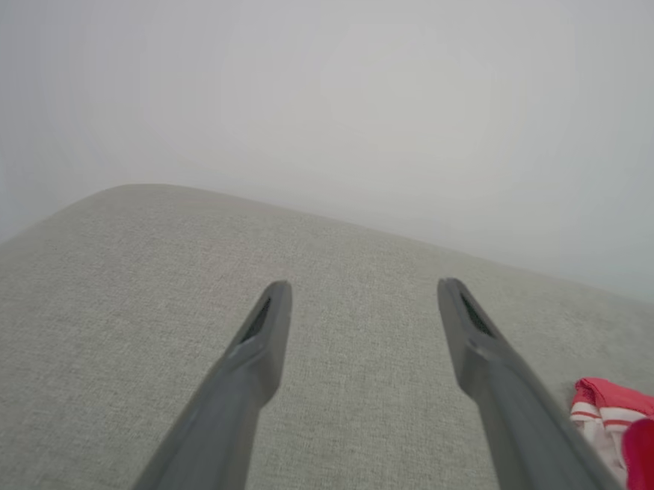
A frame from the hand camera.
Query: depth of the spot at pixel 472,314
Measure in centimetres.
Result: 8.4
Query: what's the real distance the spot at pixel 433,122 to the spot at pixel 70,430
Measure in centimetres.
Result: 52.6
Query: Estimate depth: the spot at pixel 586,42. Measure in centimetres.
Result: 45.1
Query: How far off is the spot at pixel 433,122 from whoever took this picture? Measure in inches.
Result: 21.1
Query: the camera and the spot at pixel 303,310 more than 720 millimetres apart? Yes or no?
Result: no
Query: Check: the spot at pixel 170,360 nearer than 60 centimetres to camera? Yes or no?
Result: yes
